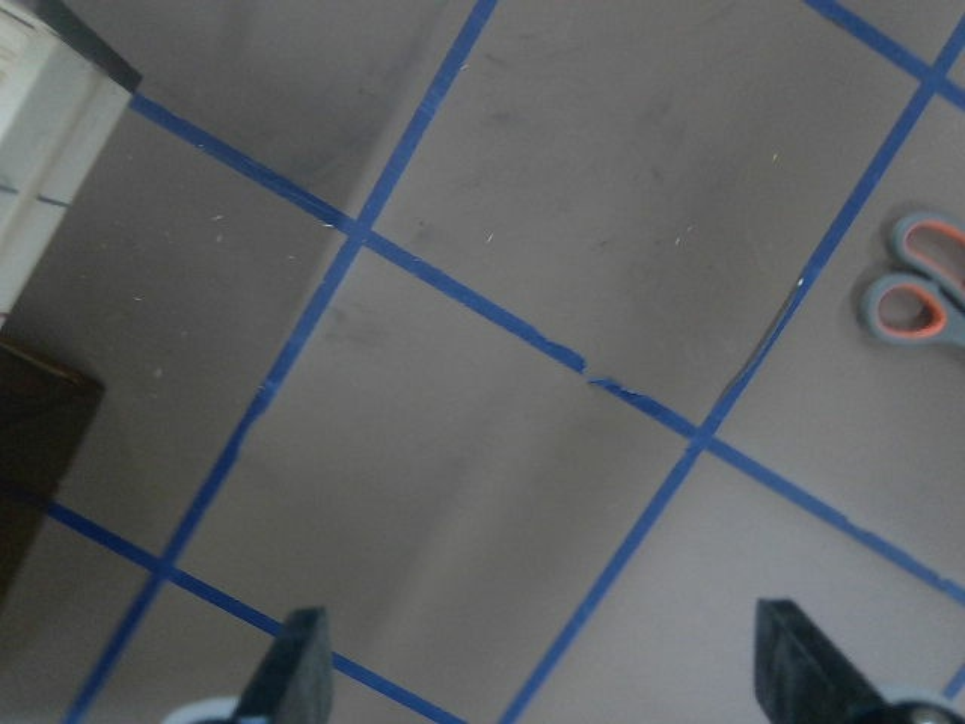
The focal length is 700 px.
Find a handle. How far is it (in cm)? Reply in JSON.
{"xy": [943, 323], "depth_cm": 40.6}
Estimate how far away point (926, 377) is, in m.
0.417
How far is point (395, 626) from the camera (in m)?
0.437
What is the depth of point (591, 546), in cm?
43.1
